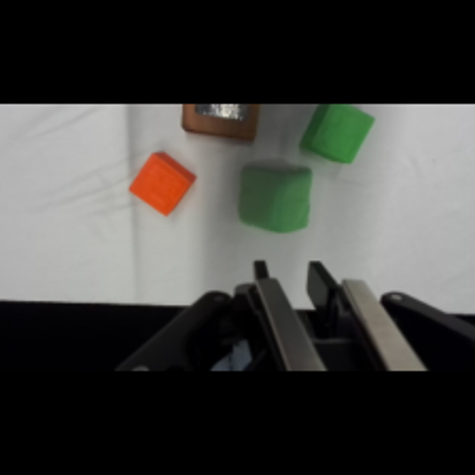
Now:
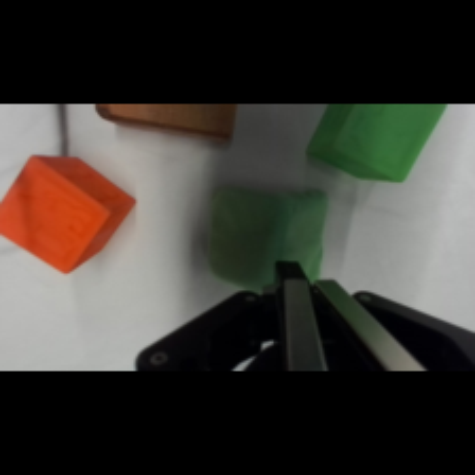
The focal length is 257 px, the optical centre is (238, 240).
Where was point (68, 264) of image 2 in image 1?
[167, 210]
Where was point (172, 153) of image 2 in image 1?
[218, 148]
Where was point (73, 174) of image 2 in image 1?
[168, 162]
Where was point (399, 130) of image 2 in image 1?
[348, 134]
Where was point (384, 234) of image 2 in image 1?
[351, 197]
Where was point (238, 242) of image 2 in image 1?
[258, 200]
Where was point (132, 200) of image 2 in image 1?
[194, 176]
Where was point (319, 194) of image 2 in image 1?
[306, 171]
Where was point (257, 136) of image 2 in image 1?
[269, 137]
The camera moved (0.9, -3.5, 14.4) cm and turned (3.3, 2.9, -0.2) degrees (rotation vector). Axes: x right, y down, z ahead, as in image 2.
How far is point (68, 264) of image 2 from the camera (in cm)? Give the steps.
Match in image 1: (167, 210)
Lens distortion: small
Corrected for the turn = (167, 210) rotated by (-3.3, -2.9, 0.2) degrees = (153, 224)
Disparity in x = 153 - 68 = 85 px
Pixels from centre = 153 - 238 = -85 px
Depth = (focal length × move right - pixels from centre × move ahead) / disparity = (257 × 0.9 - (-85) × 14.4) / 85 = (231.3 - (-1224)) / 85 = 1455.3 / 85 = 17.1 cm
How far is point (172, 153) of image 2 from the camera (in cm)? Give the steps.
Match in image 1: (218, 148)
Lens distortion: small
Corrected for the turn = (218, 148) rotated by (-3.3, -2.9, 0.2) degrees = (206, 164)
Disparity in x = 206 - 172 = 34 px
Pixels from centre = 206 - 238 = -32 px
Depth = (focal length × move right - pixels from centre × move ahead) / disparity = (257 × 0.9 - (-32) × 14.4) / 34 = (231.3 - (-460.8)) / 34 = 692.1 / 34 = 20.4 cm
